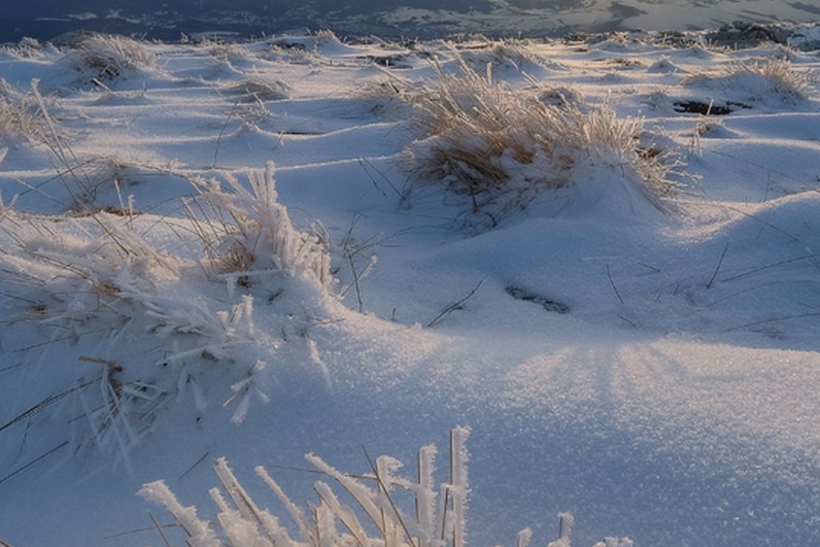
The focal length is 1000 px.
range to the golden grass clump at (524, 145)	2.43m
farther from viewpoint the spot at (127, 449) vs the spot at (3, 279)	the spot at (3, 279)
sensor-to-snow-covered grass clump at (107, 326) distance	1.40m
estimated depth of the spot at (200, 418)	1.32m
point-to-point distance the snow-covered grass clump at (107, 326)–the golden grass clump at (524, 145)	1.22m
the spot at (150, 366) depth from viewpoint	1.36m
